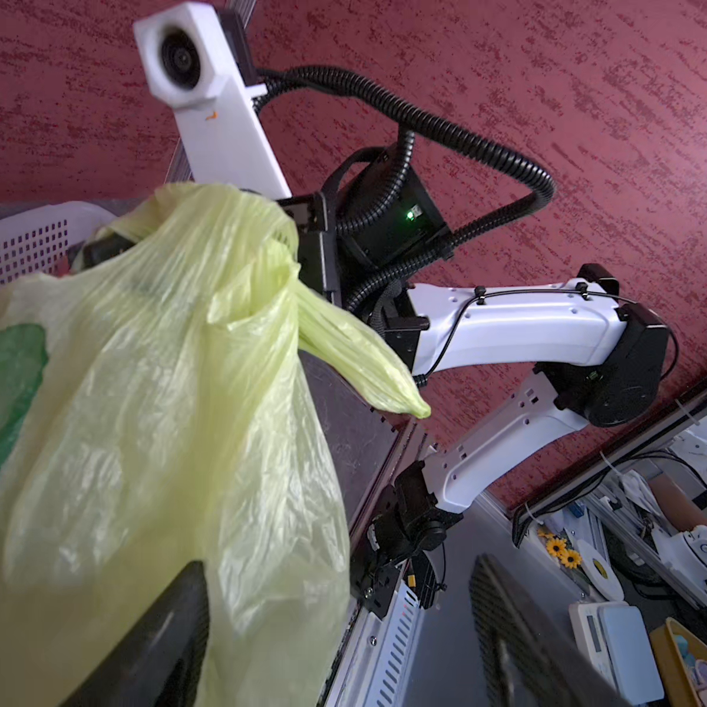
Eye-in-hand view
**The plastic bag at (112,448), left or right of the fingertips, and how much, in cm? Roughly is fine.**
5 centimetres left

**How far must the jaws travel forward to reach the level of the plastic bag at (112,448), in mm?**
~12 millimetres

